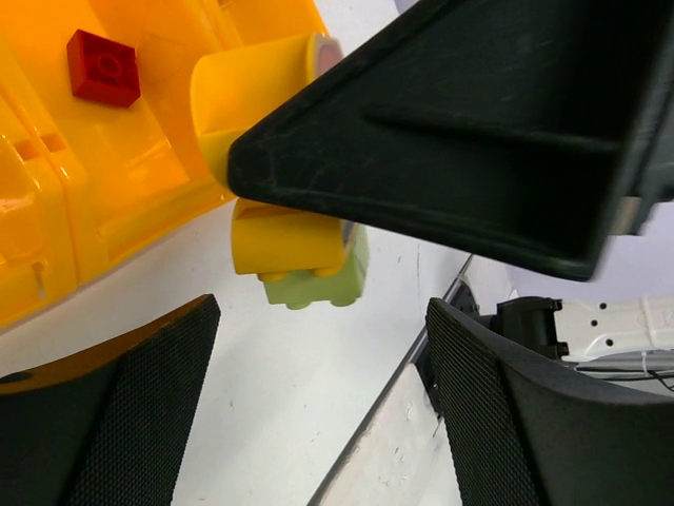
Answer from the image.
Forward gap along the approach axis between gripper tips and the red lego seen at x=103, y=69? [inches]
5.8 in
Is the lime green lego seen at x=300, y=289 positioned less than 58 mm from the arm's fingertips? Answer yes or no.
yes
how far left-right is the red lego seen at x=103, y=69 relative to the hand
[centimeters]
12.9 cm left
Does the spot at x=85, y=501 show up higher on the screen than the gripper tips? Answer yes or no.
no
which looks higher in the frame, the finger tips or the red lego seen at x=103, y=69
the red lego seen at x=103, y=69
